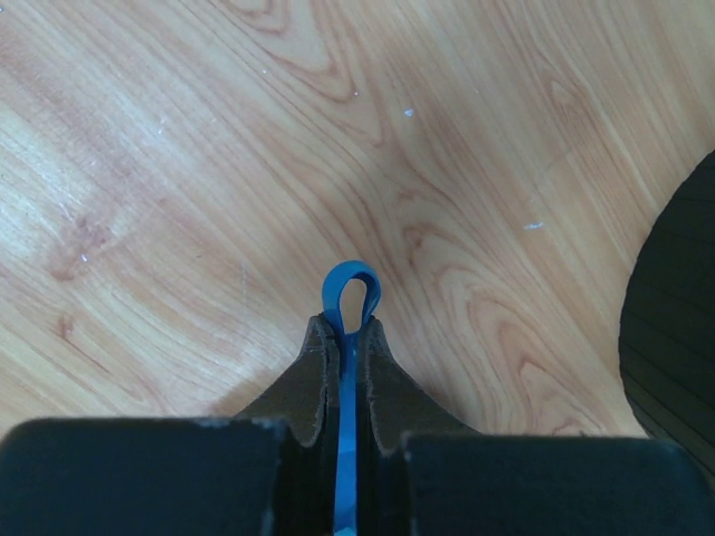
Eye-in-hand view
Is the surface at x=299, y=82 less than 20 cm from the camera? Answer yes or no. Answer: Yes.
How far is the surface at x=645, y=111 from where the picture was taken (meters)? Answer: 0.178 m.
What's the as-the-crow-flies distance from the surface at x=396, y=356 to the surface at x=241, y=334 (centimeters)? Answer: 6.0 cm.
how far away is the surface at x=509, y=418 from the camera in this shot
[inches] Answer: 8.1 in.
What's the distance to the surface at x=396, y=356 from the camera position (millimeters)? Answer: 190 mm.
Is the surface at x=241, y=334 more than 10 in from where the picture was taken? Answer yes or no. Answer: No.
